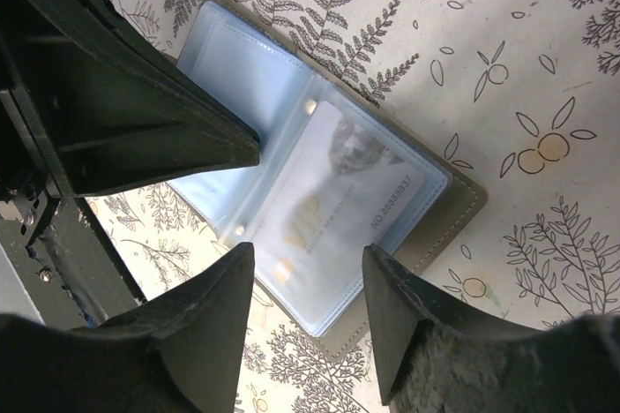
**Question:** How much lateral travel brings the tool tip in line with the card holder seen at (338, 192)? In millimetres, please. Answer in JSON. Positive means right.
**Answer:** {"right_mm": 13}

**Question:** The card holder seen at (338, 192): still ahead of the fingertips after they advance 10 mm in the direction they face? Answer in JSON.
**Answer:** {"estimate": true}

